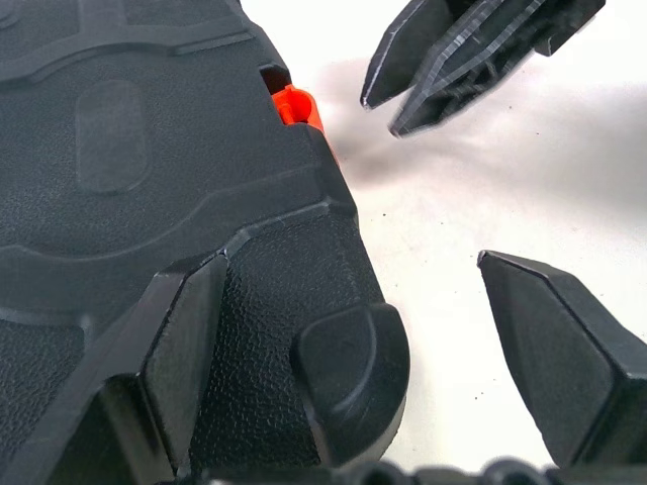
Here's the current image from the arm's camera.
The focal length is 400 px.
<question>How far off is point [159, 373] from point [227, 233] (millimeters)? A rough figure will do. Reply in plain English.</question>
<answer>Somewhere around 52 mm.</answer>
<question>I need the depth offset of point [515, 112] relative to point [159, 373], please. Give it in millimeters. A rough figure will do. Reply in plain English.</question>
<answer>Just about 154 mm.</answer>
<question>What's the depth of point [116, 239] in this frame (millimeters)? A rough figure will do. Reply in plain English.</question>
<answer>Point [116, 239] sits about 109 mm away.</answer>
<question>Quick one: depth of point [292, 282] (millimeters)? A rough figure will do. Reply in plain English.</question>
<answer>106 mm from the camera.</answer>
<question>Find the depth of point [35, 277]. Give it in millimeters. A rough figure will do. Reply in plain English.</question>
<answer>It's roughly 103 mm from the lens.</answer>
<question>What's the depth to point [173, 236] (millimeters)? A rough figure will do. Reply in plain English.</question>
<answer>The depth is 110 mm.</answer>
<question>Depth reading at point [227, 233] (millimeters)? A rough figure will do. Reply in plain English.</question>
<answer>Close to 111 mm.</answer>
